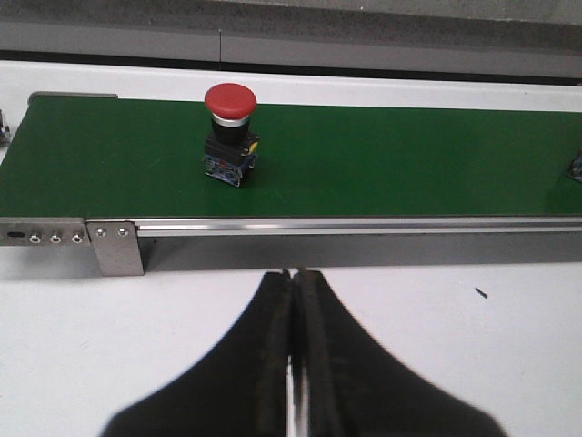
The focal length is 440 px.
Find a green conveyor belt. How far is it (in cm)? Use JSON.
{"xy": [87, 157], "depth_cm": 36.9}
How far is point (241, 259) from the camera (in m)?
0.401
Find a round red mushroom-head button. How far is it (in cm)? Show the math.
Location: (231, 100)
Edge pixels: (205, 101), (255, 101)
Size in the image = 255 − 205 = 50 px
Actual size ≈ 3.6 cm
Depth = focal length × actual size ÷ size in the image = 440 × 3.6 ÷ 50 = 31.7 cm
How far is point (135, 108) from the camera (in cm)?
42.0
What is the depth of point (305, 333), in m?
0.092
